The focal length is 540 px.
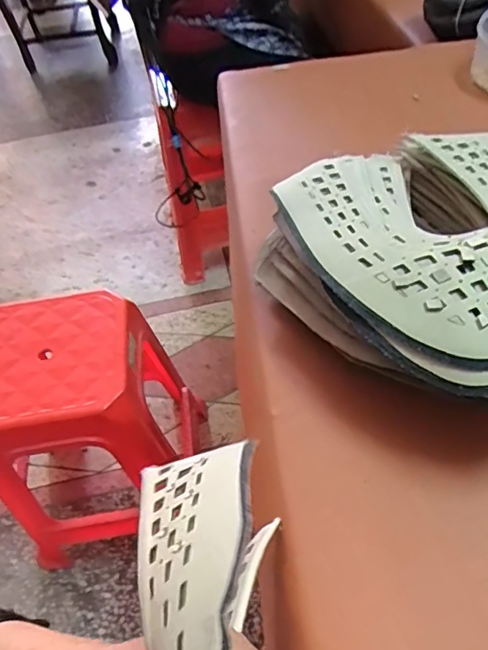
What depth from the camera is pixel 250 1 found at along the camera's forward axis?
1109 millimetres

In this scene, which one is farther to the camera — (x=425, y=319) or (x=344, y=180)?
(x=344, y=180)

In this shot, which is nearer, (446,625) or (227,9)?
(446,625)

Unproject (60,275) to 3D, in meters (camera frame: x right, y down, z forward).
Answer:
(-0.565, -0.141, 1.739)

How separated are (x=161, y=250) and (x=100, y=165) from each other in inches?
17.21

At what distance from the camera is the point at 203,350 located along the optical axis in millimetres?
1519

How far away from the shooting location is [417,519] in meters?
0.33

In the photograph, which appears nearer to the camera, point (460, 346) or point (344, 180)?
point (460, 346)

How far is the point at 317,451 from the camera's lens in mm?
363

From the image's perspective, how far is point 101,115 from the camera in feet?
7.37

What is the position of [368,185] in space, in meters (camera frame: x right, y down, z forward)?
(0.096, -0.105, 0.422)

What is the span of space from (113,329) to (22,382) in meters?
0.17

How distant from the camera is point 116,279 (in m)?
1.75

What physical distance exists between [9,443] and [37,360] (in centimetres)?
14.3

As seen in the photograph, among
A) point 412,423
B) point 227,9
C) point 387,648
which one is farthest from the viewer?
point 227,9

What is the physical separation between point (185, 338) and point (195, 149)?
49.9 cm

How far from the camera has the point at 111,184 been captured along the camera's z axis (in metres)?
2.01

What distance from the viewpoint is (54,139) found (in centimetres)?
227.2

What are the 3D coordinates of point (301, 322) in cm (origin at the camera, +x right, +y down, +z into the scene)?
(4.6, 0.0, 42.6)

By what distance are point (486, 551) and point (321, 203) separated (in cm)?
26.7

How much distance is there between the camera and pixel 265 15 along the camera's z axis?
1154 mm

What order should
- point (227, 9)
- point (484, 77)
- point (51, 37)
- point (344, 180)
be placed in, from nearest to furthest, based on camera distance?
point (344, 180)
point (484, 77)
point (227, 9)
point (51, 37)

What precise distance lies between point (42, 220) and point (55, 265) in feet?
1.02
